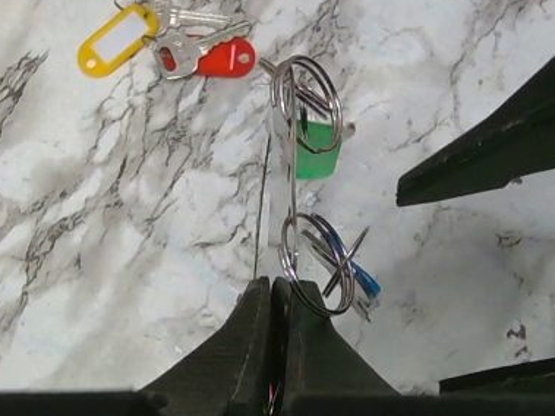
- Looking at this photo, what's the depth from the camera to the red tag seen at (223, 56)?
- That's 30.3 centimetres.
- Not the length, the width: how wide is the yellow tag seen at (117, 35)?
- Looks like 2.2 centimetres.
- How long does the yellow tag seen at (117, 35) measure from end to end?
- 4.8 centimetres.
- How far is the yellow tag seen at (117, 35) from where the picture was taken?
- 30.3 centimetres.
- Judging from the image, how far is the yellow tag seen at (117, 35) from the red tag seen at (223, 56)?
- I get 5.7 centimetres.
